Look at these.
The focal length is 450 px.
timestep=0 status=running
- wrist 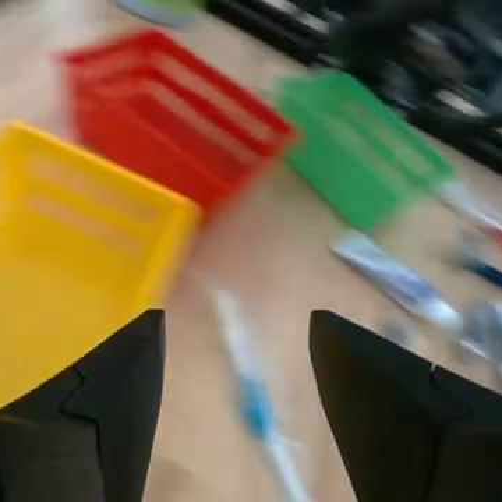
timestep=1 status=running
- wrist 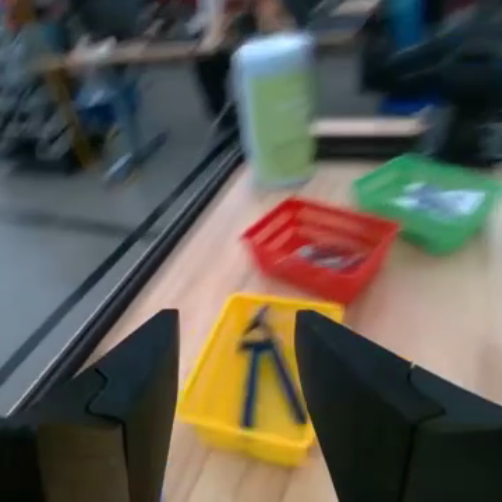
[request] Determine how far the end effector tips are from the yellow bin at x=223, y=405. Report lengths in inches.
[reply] 13.4 in
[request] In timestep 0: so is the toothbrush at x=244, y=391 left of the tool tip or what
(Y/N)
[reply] N
